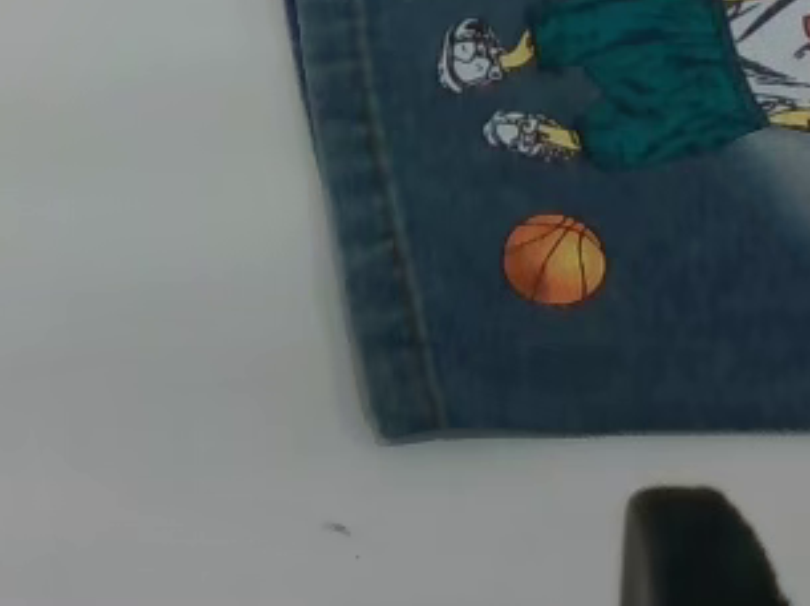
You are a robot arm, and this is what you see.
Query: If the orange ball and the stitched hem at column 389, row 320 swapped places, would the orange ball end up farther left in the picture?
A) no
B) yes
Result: B
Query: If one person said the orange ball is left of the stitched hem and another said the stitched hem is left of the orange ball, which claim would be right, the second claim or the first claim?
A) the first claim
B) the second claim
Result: B
